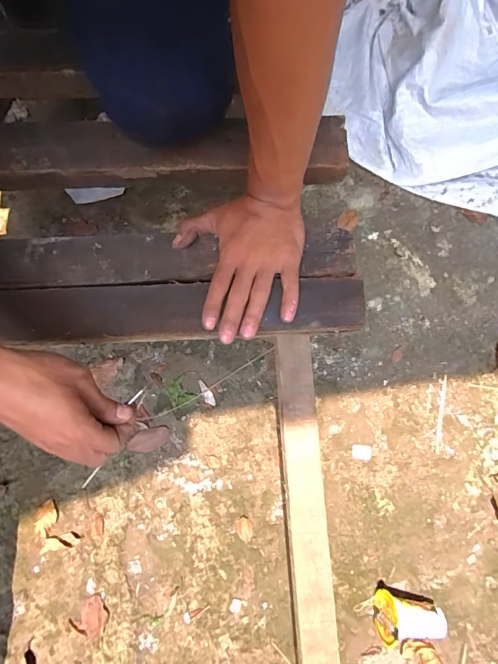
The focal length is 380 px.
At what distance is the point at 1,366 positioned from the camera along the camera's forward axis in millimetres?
276

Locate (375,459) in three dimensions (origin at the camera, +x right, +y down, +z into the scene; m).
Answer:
(0.229, 0.232, 0.692)

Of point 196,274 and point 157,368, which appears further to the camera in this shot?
point 157,368

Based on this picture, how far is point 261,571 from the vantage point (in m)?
0.650

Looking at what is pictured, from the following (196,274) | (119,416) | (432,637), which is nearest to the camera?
(119,416)

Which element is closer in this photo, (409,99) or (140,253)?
(140,253)

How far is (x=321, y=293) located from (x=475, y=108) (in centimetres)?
58.2

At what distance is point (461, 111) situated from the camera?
70.7 centimetres

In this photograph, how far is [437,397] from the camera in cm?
71.7

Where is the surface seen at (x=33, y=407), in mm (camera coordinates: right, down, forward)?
(-160, 56, 283)

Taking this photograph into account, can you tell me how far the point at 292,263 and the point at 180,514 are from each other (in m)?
0.503

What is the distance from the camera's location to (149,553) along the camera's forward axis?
0.655 metres

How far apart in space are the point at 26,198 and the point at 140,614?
81.6 centimetres

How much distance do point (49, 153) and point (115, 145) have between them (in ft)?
0.245

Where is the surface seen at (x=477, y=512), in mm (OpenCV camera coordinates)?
(403, 319, 674)

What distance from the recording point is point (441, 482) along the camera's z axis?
686mm

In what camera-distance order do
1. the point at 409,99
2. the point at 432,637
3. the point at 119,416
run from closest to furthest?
the point at 119,416
the point at 432,637
the point at 409,99

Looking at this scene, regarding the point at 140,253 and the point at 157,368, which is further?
the point at 157,368

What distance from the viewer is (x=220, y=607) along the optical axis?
0.637 meters

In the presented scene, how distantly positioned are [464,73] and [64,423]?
2.904ft

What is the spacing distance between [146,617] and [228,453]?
0.292 meters

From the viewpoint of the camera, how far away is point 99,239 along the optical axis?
1.400ft

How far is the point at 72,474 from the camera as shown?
68.0 centimetres
